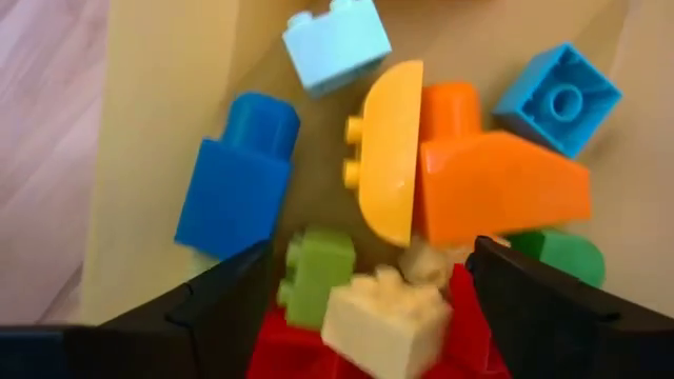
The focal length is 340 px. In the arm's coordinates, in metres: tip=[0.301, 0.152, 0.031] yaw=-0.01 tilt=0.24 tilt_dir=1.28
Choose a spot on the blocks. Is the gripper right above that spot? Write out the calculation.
Blocks: pixel (400, 200)
Spot straight below the gripper: (355, 221)
Error right in the picture ≈ 0.013 m
Error up in the picture ≈ 0.015 m
Picture right, in the arm's axes = (cos(yaw), sin(yaw)) = (cos(-0.01), sin(-0.01)) = (1.000, -0.010)
Picture up, in the arm's axes = (-sin(yaw), cos(yaw)) = (0.010, 1.000)
Move = error right × picture right + error up × picture up = 0.013 × (1.000, -0.010) + 0.015 × (0.010, 1.000) = (0.013, 0.015) m
Target = tip + move = (0.301, 0.152) + (0.013, 0.015) = (0.314, 0.167) m
Distance to move = √(0.013² + 0.015²) = 0.01985 m
Lined up (within 0.02 m)? 0.01985 < 0.02, so yes
